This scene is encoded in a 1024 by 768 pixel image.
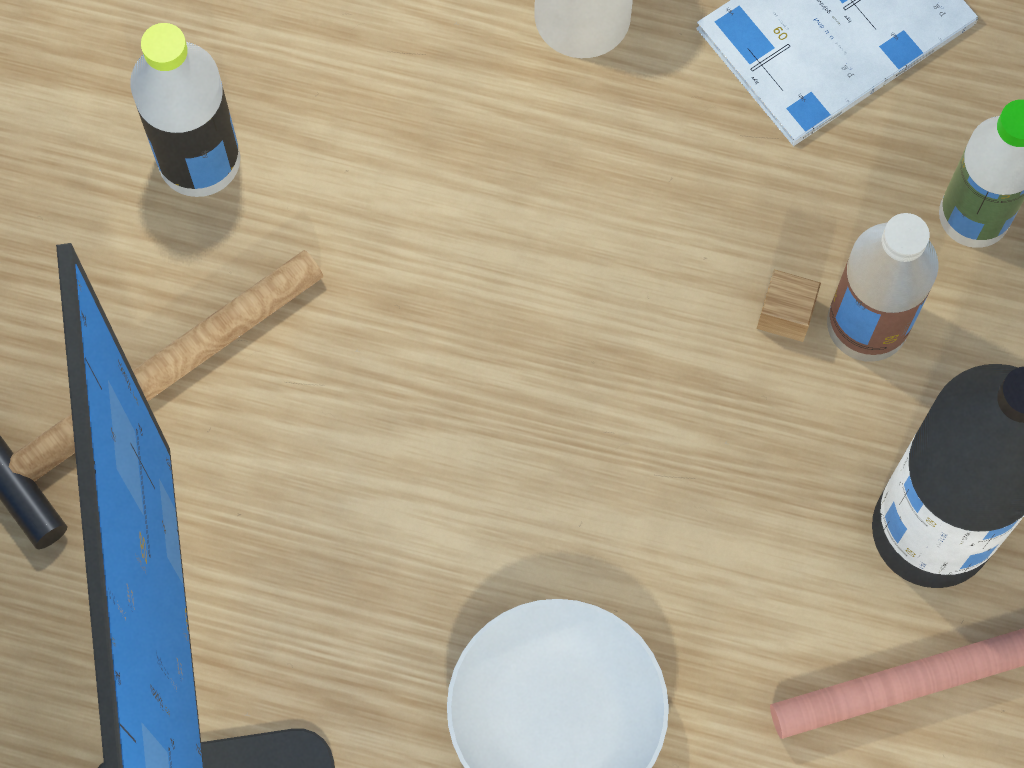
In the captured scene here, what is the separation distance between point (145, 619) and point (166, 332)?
1.385 ft

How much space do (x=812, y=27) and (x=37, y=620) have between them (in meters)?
0.733

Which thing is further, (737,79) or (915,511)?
(737,79)

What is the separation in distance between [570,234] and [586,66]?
141 millimetres

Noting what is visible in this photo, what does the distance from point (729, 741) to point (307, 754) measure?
0.962 ft

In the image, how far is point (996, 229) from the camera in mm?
1653

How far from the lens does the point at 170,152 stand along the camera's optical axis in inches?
63.93

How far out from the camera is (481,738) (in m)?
1.552

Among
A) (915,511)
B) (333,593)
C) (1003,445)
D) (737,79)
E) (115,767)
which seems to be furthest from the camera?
(737,79)

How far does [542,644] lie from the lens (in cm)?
157.7

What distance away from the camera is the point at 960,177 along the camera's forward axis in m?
1.615

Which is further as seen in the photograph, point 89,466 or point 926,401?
point 926,401

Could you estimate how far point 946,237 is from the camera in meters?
1.687

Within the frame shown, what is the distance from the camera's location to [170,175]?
5.477ft

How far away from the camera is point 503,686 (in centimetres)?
157.1

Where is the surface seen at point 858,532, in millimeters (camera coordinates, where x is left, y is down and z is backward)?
(-249, 107, -1613)

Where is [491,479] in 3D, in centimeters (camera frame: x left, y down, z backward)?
(1.5, 6.9, -162.5)
